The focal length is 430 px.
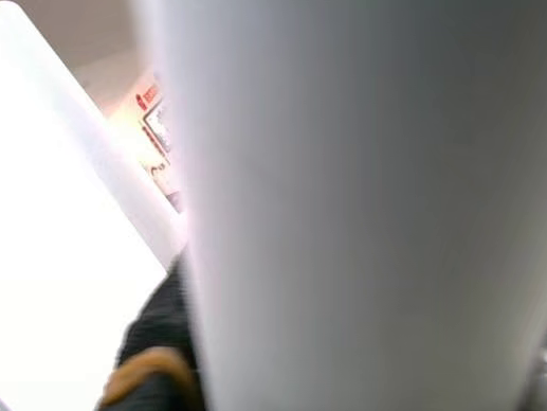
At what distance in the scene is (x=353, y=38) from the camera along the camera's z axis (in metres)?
0.042

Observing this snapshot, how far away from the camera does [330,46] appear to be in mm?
43

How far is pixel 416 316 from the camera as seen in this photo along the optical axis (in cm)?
5.3

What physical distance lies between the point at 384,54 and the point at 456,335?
36mm

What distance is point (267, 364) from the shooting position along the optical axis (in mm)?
62

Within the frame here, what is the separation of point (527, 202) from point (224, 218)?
1.42 inches

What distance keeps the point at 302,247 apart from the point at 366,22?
26 millimetres

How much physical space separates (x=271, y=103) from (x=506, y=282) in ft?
0.118

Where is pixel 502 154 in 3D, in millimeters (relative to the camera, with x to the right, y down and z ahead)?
(24, -5, 44)

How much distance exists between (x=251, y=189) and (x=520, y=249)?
0.033 m

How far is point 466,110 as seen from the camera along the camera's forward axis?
43 millimetres

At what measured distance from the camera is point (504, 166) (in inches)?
1.77

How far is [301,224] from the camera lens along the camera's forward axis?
5.1cm

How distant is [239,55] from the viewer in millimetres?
46

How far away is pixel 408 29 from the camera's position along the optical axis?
0.041 m

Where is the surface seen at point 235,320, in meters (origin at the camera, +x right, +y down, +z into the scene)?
(-0.005, 0.016, 0.062)

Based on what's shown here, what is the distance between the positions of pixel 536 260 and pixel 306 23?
3.9cm

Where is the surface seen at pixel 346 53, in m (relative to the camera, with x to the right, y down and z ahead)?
(0.007, -0.015, 0.043)
